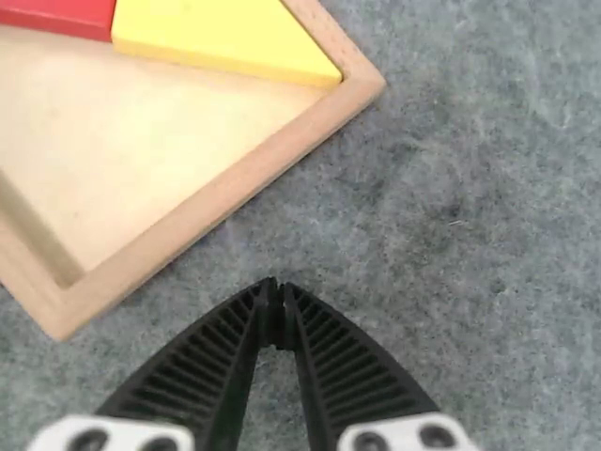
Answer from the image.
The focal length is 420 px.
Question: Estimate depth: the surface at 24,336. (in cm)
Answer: 12.5 cm

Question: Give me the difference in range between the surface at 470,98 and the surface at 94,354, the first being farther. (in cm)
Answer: 3.3 cm

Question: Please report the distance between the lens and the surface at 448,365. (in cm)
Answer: 14.8 cm

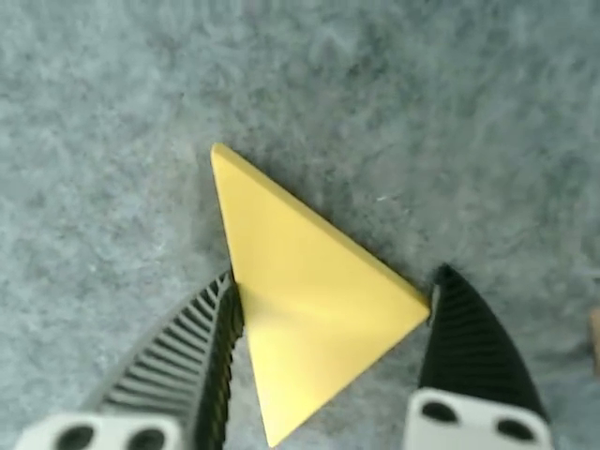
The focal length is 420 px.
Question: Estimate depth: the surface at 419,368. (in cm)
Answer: 12.7 cm

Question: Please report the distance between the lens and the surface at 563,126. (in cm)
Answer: 9.7 cm

